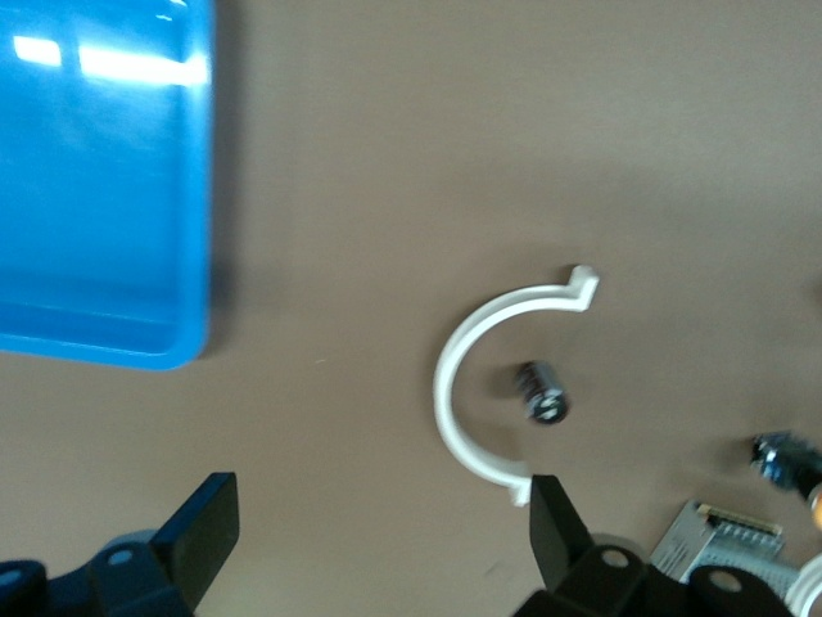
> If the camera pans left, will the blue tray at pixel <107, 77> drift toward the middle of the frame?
yes
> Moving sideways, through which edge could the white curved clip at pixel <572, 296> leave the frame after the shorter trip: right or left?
right
